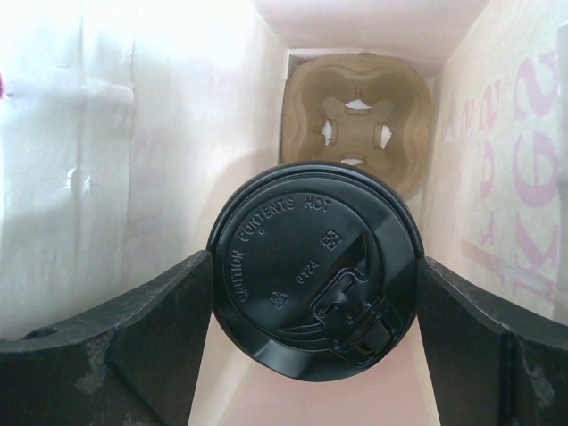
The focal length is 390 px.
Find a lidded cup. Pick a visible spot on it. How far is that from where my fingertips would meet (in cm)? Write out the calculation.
Where the fingertips would meet: at (314, 263), depth ≈ 14.9 cm
Lidded cup: at (296, 229), depth ≈ 14.0 cm
Forward = object depth - fingertip depth = 14.0 - 14.9 = -0.9 cm
Right of the fingertips ≈ -0.6 cm
Down from the fingertips ≈ -1.3 cm
Total distance = sqrt(forward^2 + right^2 + down^2) = sqrt((-0.9)^2 + (-0.6)^2 + (-1.3)^2) = 1.7 cm
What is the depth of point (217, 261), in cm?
14.2
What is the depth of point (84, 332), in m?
0.074
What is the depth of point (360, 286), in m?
0.141
